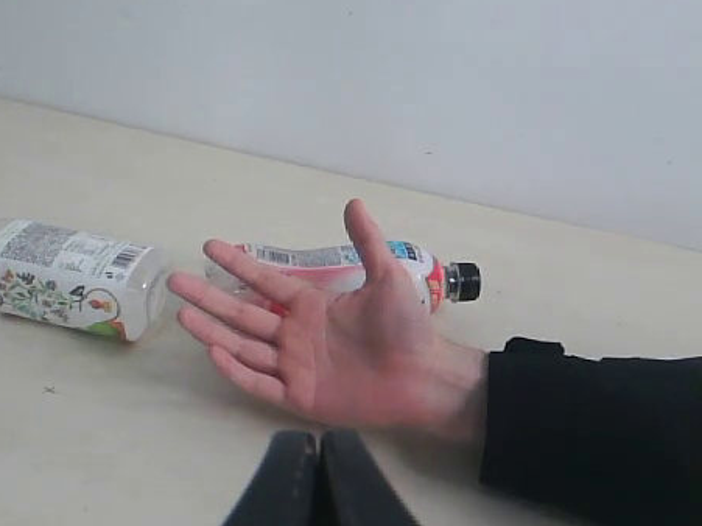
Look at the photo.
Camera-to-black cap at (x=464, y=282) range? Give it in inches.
Roughly 23.3 in from the viewpoint.
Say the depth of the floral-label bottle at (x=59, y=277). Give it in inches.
20.8 in or so.
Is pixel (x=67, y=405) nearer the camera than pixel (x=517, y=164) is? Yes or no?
yes
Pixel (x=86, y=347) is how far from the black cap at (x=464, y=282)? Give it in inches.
Around 11.3 in, point to point.
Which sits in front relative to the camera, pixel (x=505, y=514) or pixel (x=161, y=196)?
Pixel (x=505, y=514) is nearer.
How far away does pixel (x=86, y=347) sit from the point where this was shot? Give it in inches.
Roughly 21.7 in.
